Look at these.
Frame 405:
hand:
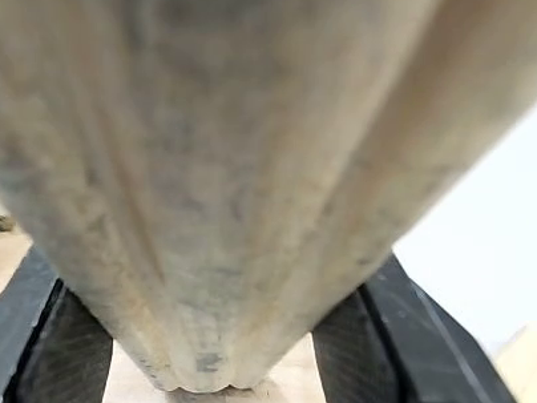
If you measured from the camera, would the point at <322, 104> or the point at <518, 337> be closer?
Between the point at <322, 104> and the point at <518, 337>, the one that comes first in depth is the point at <322, 104>.
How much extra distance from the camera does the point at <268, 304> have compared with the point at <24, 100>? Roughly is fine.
How much farther the point at <268, 304> is than the point at <24, 100> from the camera: 31 millimetres.
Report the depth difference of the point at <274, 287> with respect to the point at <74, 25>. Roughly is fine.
Behind the point at <74, 25>, at a greater camera distance, sits the point at <274, 287>, by 31 millimetres.
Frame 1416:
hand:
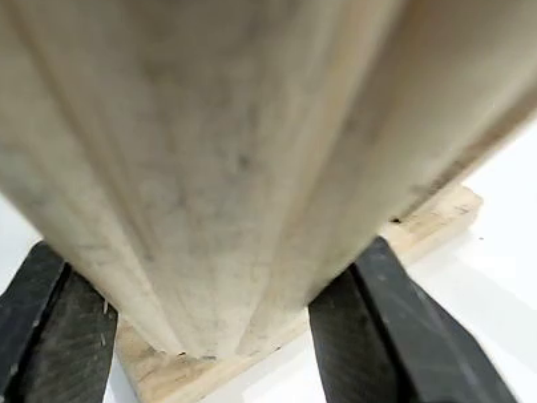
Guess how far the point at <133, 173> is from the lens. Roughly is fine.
In this image, the depth of the point at <133, 173> is roughly 48 millimetres.
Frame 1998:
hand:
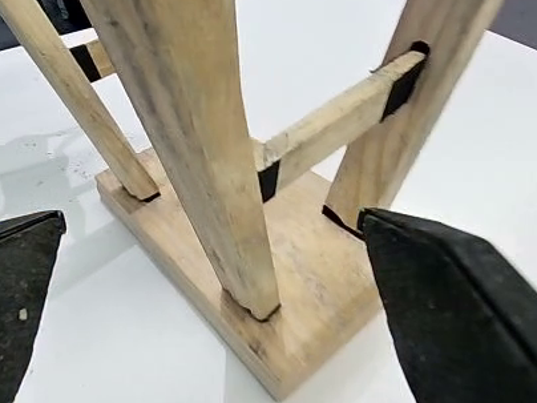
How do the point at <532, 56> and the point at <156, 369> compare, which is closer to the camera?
In the depth comparison of the point at <532, 56> and the point at <156, 369>, the closer one is the point at <156, 369>.
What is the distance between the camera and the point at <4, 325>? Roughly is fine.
The camera sees the point at <4, 325> at a depth of 68 millimetres.
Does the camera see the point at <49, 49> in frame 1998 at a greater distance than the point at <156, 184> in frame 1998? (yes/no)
No.
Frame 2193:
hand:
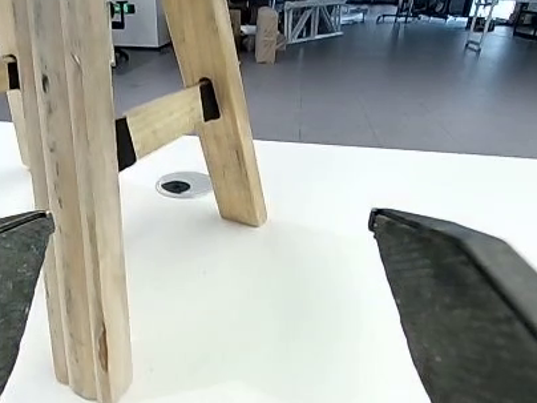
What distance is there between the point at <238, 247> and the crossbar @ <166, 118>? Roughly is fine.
Between the point at <238, 247> and the crossbar @ <166, 118>, the distance is 123 millimetres.
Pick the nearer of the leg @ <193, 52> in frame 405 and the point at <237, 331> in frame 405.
Comparing the leg @ <193, 52> in frame 405 with the point at <237, 331> in frame 405, the nearer to the camera is the leg @ <193, 52> in frame 405.
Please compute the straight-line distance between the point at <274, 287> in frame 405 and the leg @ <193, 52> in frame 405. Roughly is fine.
Taking depth into account, the point at <274, 287> in frame 405 and the leg @ <193, 52> in frame 405 are 39 millimetres apart.
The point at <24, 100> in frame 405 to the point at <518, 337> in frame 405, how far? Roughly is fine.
The direct distance between the point at <24, 100> in frame 405 and the point at <518, 337> in frame 405 works out to 187 millimetres.
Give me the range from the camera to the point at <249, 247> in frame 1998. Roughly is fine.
The depth of the point at <249, 247> in frame 1998 is 169 millimetres.
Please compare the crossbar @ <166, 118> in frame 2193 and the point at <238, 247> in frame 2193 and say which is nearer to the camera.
Of the two, the crossbar @ <166, 118> in frame 2193 and the point at <238, 247> in frame 2193, the one nearest the camera is the crossbar @ <166, 118> in frame 2193.
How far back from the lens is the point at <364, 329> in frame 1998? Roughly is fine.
The point at <364, 329> in frame 1998 sits 248 millimetres from the camera.
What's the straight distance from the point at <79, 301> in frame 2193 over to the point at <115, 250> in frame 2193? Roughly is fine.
The direct distance between the point at <79, 301> in frame 2193 and the point at <115, 250> in frame 2193 works out to 28 millimetres.
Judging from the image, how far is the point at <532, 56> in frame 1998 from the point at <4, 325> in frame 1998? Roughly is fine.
The point at <4, 325> in frame 1998 lies at a distance from the point at <532, 56> in frame 1998 of about 529 millimetres.
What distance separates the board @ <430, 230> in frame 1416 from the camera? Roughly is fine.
The picture puts the board @ <430, 230> in frame 1416 at a depth of 254 millimetres.
